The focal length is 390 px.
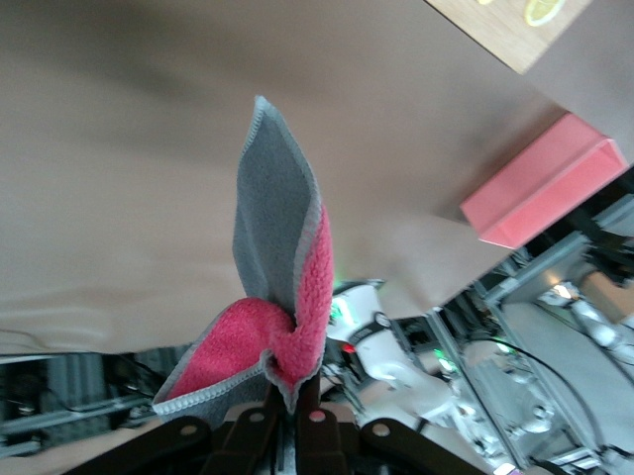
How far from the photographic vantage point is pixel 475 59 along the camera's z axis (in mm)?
566

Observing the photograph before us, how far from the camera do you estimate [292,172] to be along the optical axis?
151 mm

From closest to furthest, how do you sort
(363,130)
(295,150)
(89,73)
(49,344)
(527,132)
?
(295,150), (89,73), (363,130), (49,344), (527,132)

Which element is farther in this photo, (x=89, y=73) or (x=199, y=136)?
(x=199, y=136)

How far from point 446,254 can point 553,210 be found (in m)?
0.32

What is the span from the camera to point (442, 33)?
19.86 inches

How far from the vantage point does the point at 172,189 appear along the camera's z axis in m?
0.54

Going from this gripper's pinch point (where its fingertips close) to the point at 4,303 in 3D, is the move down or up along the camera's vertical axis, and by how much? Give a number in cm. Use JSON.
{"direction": "down", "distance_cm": 3.1}

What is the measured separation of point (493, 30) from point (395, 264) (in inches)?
26.21

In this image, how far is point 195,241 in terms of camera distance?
0.65 meters

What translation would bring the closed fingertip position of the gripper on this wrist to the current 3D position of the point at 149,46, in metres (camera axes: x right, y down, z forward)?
(-0.159, -0.256, 0.212)

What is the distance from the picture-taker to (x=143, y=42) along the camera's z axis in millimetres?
370

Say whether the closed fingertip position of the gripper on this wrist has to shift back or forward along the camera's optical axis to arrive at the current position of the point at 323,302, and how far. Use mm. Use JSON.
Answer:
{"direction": "back", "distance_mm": 32}

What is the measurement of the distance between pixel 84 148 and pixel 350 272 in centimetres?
68.7

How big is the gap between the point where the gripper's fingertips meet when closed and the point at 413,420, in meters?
0.81

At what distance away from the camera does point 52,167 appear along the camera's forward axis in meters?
0.44

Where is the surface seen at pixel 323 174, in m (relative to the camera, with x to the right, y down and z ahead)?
(0.006, -0.111, 0.636)

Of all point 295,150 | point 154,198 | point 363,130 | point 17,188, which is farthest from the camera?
point 363,130

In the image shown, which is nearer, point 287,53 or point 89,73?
point 89,73

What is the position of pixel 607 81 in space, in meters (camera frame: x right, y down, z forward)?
(0.577, -0.322, 0.764)

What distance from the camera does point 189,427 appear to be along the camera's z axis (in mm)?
109

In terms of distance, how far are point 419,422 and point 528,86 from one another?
0.72 m

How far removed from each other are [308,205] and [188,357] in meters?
0.08

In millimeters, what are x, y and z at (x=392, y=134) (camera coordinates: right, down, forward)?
(119, -176, 625)

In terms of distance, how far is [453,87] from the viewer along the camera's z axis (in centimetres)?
59.6

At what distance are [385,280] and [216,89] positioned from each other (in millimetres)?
829

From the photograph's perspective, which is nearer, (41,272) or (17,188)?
(17,188)
